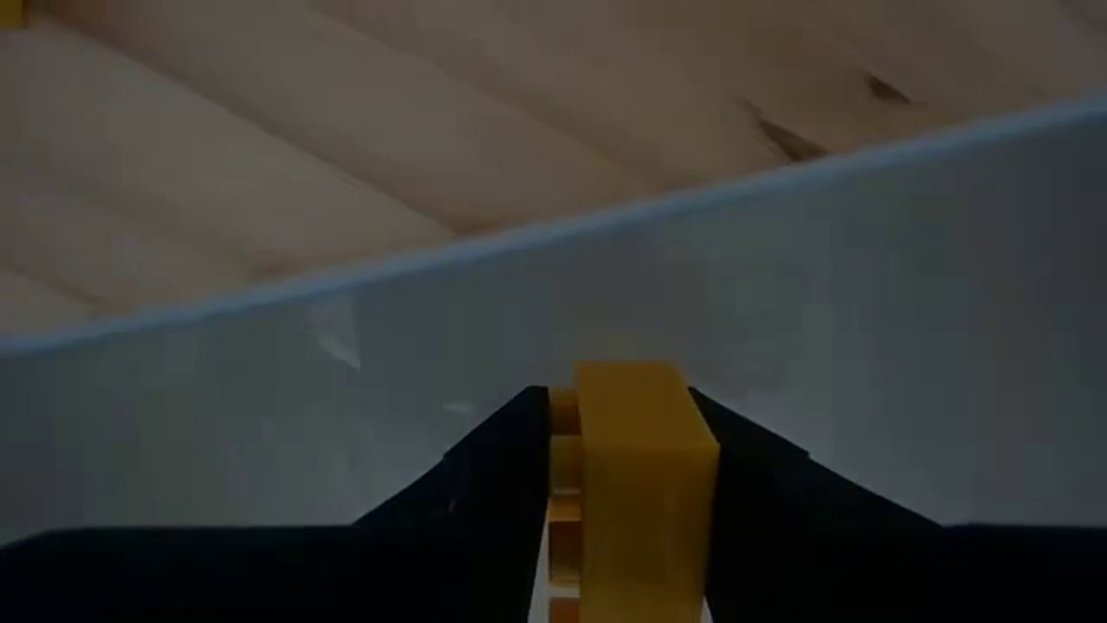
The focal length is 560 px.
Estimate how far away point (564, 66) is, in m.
0.12
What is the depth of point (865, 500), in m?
0.06
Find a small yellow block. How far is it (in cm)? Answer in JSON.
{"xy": [640, 440], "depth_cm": 7.8}
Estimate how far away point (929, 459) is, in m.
0.13
